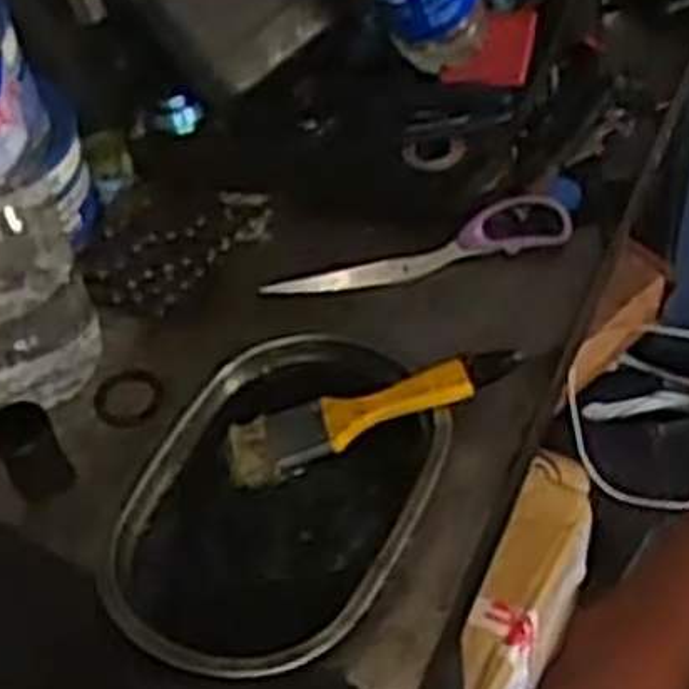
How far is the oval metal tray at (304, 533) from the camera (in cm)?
72.3
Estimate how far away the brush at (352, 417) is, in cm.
74.5
